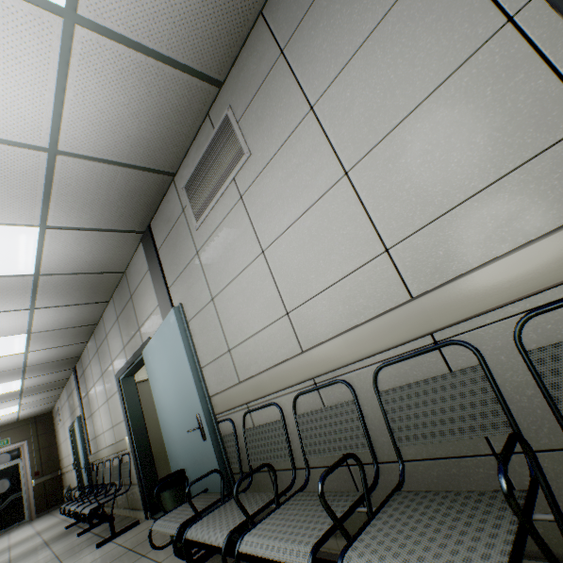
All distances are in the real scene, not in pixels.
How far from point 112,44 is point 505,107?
2.18 m

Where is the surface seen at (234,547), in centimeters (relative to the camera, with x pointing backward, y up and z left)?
(-182, -164, 29)

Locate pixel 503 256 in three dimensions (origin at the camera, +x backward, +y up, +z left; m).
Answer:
(-1.13, 0.09, -0.84)

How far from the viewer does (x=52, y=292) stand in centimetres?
416

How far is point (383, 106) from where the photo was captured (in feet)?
4.86

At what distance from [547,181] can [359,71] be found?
103 centimetres

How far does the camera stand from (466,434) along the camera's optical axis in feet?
3.91

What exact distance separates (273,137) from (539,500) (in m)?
2.27

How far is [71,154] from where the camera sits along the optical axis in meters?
2.46

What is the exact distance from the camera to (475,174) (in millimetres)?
1219

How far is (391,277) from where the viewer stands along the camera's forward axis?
1.50 m

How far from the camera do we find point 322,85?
1731 mm

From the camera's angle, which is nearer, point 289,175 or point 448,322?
point 448,322

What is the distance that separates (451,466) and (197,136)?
297cm

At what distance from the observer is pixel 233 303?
8.18ft

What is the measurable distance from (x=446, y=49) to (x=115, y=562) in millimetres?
5032

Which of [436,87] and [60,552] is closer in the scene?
[436,87]

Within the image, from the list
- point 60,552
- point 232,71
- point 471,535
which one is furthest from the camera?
point 60,552

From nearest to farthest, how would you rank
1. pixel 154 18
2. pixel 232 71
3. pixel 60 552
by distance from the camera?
pixel 154 18
pixel 232 71
pixel 60 552

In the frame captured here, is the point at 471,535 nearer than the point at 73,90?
Yes

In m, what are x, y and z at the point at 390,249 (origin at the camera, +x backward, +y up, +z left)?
(-1.49, 0.16, -0.54)

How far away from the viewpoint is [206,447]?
8.32 ft

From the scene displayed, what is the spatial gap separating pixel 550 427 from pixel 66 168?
3.46m
